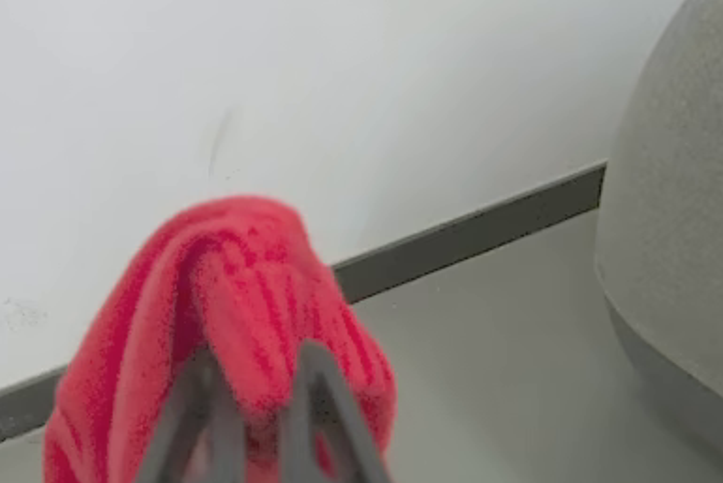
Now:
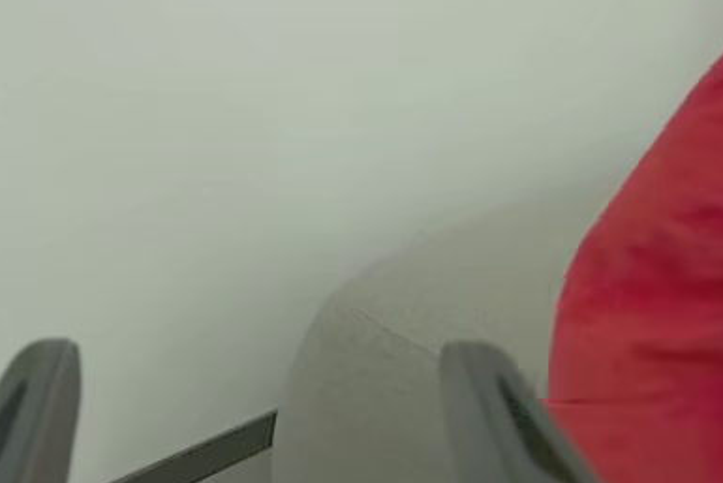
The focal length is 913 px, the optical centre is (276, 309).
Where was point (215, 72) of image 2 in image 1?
out of view
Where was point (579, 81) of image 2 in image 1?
out of view
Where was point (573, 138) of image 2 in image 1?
out of view
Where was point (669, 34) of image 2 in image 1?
out of view
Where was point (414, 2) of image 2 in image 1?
out of view
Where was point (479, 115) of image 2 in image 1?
out of view
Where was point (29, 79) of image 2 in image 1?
out of view
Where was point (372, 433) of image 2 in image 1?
out of view
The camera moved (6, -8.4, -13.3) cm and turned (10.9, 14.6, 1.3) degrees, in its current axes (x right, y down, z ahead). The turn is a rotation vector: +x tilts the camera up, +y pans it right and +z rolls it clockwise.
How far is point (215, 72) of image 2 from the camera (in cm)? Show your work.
In image 1: out of view, so can't triangulate
Depth by eye ≈ 84.0 cm
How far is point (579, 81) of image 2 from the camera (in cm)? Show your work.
In image 1: out of view, so can't triangulate
Depth by eye ≈ 117.9 cm
